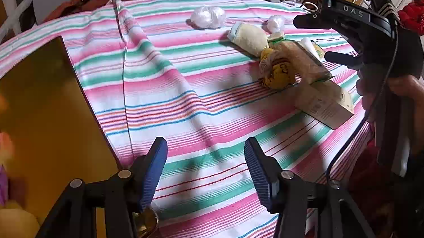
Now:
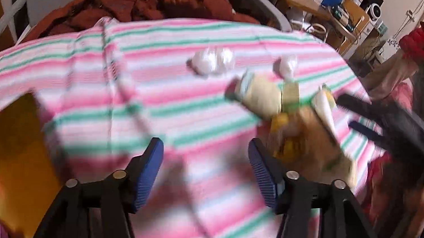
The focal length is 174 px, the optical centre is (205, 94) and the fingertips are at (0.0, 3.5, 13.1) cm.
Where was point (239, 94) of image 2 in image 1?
[230, 37]
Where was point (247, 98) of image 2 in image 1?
[238, 38]
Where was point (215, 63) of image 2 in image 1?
[209, 19]
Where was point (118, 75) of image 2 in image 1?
[130, 28]
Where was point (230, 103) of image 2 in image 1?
[224, 45]
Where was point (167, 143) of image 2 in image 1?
[172, 69]
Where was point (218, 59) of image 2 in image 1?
[211, 16]
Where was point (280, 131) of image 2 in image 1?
[268, 58]
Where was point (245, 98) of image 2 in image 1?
[236, 38]
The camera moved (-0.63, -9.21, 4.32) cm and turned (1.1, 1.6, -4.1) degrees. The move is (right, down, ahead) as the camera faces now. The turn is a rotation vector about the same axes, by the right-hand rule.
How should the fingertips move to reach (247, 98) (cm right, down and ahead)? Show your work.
In image 1: (238, 38)
Lens distortion: small
Corrected for the turn = (238, 38) rotated by (-1.1, -1.6, 4.1) degrees = (237, 44)
Parallax in y = 44 − 98 = -54 px
Pixels from centre = 44 − 94 = -50 px
Depth = (focal length × move down − pixels from centre × move ahead) ÷ parallax = (174 × (-9.21) − (-50) × 4.32) ÷ (-54) = (-1602.54 − (-216)) ÷ (-54) = -1386.54 ÷ (-54) = 25.7 cm
Right of the camera = (x − centre x) × depth ÷ focal length = (247 − 205) × 25.7 ÷ 174 = 6.2 cm
Down from the camera = (y − centre y) × depth ÷ focal length = (98 − 94) × 25.7 ÷ 174 = 0.6 cm
Offset = (right, down, depth) − fingertips = (6.2, 0.6, 25.7) − (0.0, 3.5, 13.1) = (6.2, -2.9, 12.6) cm
Would closing now pinch that exact spot? no
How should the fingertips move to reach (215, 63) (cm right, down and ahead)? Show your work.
In image 1: (209, 19)
Lens distortion: too large to triangulate
Depth by eye ≈ 27.2 cm
Right of the camera = (x − centre x) × depth ÷ focal length = (215 − 205) × 27.2 ÷ 174 = 1.6 cm
Down from the camera = (y − centre y) × depth ÷ focal length = (63 − 94) × 27.2 ÷ 174 = -4.8 cm
Offset = (right, down, depth) − fingertips = (1.6, -4.8, 27.2) − (0.0, 3.5, 13.1) = (1.6, -8.3, 14.1) cm
Would closing now pinch that exact spot? no
